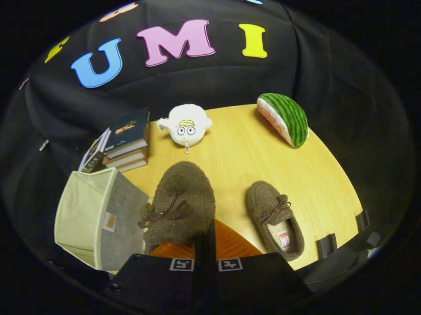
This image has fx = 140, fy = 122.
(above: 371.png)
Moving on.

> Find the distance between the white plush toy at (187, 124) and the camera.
473 millimetres
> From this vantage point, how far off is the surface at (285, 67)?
654 millimetres
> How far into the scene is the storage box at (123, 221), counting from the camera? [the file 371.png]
234 millimetres
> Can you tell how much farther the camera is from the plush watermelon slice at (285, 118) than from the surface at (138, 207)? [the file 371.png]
98 millimetres
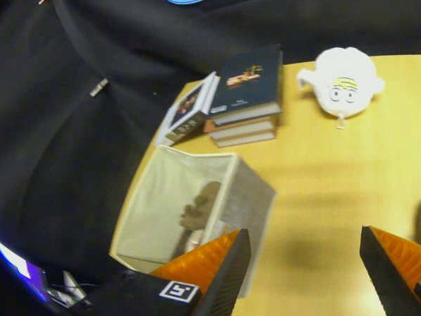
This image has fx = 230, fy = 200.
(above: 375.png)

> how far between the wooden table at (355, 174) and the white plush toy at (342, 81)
226 millimetres
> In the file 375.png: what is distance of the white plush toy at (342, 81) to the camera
394 millimetres
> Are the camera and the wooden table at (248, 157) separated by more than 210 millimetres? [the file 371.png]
yep
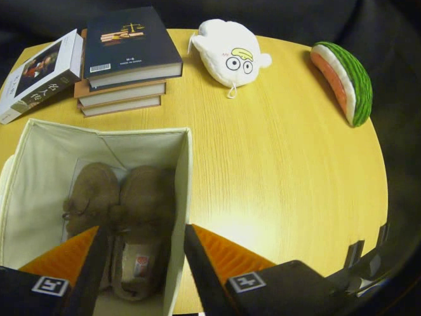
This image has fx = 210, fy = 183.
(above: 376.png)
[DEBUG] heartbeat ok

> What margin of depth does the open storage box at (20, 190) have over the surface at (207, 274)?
72 millimetres
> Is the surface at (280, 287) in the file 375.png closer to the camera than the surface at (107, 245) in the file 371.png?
nope
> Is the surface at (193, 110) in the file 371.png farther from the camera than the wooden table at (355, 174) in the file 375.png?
yep
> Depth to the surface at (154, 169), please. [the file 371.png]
469 millimetres
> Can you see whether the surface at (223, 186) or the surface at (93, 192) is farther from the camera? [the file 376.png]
the surface at (223, 186)
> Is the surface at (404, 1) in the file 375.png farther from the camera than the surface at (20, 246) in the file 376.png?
yep
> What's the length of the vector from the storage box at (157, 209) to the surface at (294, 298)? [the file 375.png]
319 millimetres
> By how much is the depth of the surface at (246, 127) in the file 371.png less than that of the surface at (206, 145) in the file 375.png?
96 millimetres
